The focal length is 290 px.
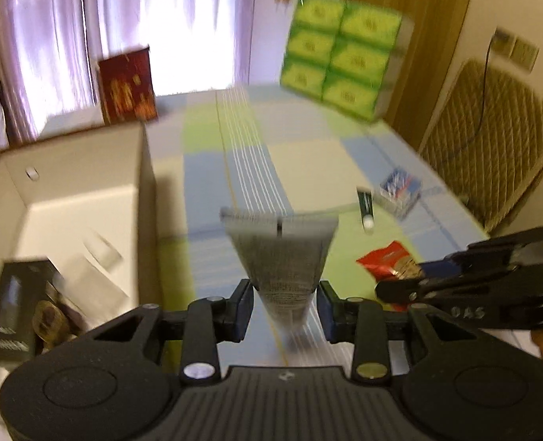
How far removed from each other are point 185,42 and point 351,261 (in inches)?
51.86

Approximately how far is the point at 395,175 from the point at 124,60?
1.682ft

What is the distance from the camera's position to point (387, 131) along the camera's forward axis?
61.2 centimetres

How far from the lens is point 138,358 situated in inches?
2.42

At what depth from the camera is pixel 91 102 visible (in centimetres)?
116.5

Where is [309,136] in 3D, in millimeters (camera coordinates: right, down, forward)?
(75, -166, 567)

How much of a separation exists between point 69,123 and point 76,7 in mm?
761

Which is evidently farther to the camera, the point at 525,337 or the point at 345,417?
the point at 525,337

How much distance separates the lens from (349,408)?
0.048 metres

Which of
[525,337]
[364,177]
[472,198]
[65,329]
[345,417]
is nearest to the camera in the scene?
[345,417]

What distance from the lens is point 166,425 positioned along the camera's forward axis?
4.3 centimetres

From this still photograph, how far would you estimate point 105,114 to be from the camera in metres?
0.468

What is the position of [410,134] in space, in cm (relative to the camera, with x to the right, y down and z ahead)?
(52.6, -32.9, 100.6)

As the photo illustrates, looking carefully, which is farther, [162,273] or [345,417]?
[162,273]

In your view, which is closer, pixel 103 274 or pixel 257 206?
pixel 103 274

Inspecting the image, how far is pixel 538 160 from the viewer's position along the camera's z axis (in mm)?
544

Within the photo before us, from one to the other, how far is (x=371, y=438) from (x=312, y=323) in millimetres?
281

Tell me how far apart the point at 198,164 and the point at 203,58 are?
108.4cm

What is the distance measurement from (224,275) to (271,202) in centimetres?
14.4

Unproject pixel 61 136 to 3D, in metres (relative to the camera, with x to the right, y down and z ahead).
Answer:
(-0.298, -0.115, 0.326)

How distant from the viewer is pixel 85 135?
0.338m

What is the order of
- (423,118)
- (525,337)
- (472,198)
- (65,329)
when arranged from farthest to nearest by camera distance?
(423,118), (472,198), (525,337), (65,329)

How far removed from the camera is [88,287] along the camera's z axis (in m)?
0.295
